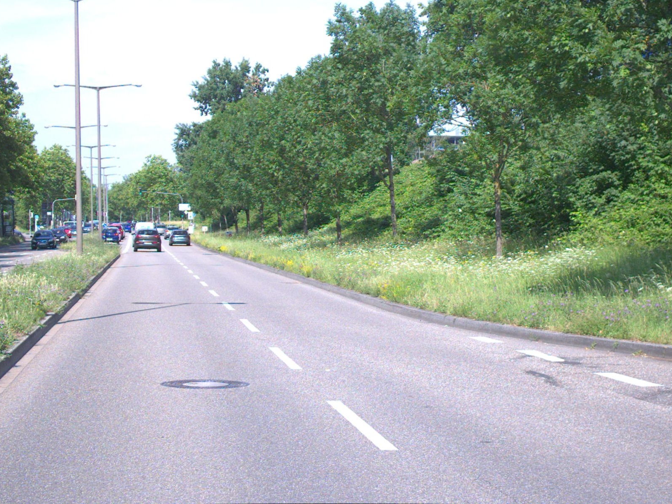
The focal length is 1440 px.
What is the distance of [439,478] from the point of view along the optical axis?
27.9 ft

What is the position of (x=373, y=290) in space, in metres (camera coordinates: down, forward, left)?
(0.84, 31.40, -0.81)

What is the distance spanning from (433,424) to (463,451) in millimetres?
1354

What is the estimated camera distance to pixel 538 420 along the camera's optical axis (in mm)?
11133

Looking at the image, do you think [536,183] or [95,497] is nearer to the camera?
[95,497]

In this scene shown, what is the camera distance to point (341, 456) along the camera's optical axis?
30.5ft

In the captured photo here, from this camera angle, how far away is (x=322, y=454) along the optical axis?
939 centimetres

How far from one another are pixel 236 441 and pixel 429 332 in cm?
1137

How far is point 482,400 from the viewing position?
12.5 metres

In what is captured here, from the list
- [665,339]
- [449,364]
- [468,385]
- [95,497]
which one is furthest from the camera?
[665,339]

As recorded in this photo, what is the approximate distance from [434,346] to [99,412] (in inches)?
305

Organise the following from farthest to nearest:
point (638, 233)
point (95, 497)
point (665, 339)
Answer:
1. point (638, 233)
2. point (665, 339)
3. point (95, 497)

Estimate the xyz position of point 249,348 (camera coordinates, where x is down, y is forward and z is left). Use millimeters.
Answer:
(1175, 17589, 1054)

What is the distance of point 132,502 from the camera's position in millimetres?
7621

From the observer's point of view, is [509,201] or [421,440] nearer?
[421,440]

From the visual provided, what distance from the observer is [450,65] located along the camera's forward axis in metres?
35.7

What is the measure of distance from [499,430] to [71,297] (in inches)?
621

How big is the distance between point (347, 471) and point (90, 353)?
8.59 m

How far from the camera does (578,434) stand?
10.4 metres

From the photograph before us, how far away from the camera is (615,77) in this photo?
2110 cm

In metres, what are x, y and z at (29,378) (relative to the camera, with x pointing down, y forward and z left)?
(1.21, 13.84, 2.95)

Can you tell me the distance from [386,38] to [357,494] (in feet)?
140
